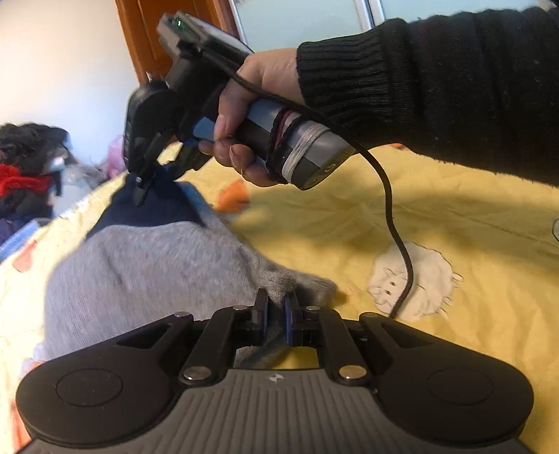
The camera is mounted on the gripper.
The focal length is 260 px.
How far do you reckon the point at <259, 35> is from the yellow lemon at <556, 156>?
not found

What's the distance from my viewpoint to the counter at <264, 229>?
not found

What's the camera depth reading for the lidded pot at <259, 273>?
not in this picture

